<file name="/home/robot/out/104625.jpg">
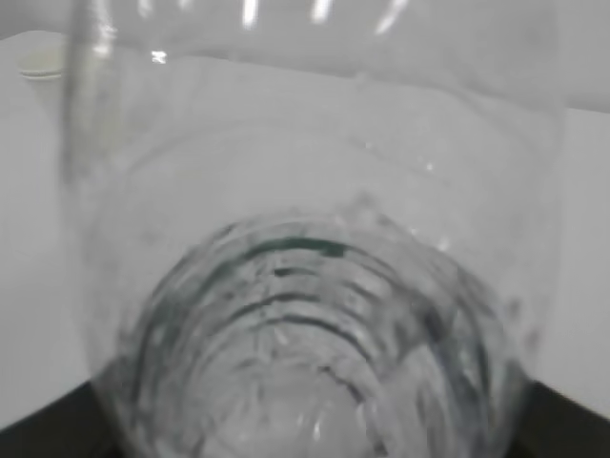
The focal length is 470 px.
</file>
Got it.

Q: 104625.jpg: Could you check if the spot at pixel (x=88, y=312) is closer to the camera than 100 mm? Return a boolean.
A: false
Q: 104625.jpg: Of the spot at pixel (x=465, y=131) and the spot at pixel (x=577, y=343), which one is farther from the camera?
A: the spot at pixel (x=465, y=131)
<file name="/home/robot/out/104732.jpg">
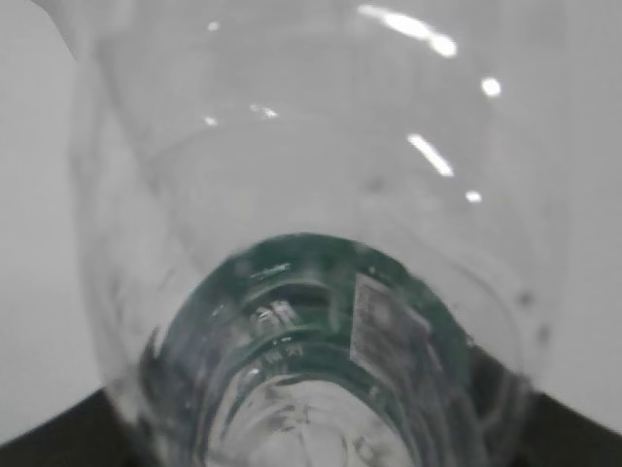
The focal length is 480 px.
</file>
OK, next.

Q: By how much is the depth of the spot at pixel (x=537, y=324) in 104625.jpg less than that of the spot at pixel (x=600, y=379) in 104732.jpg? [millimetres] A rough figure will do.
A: 90 mm
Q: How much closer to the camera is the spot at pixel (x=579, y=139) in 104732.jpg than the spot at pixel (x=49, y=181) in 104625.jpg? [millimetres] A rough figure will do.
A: 63 mm
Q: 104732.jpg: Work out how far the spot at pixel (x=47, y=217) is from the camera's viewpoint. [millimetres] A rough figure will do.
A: about 440 mm
